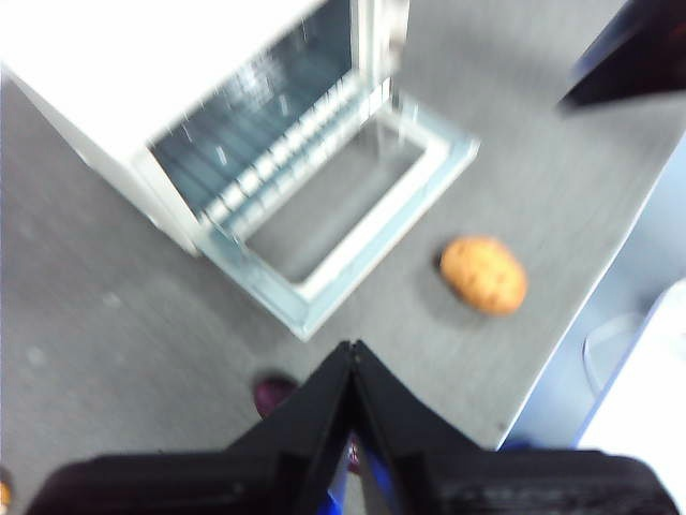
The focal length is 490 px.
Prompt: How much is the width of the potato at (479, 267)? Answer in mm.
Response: 94 millimetres

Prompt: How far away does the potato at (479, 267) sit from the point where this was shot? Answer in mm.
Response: 497 millimetres

